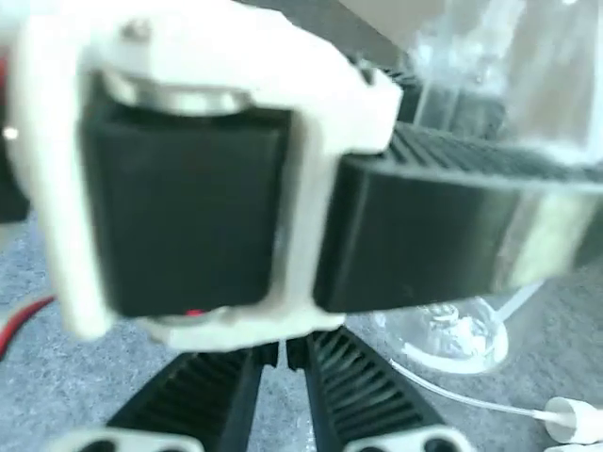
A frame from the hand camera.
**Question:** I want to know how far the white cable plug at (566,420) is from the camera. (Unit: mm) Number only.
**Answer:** 222

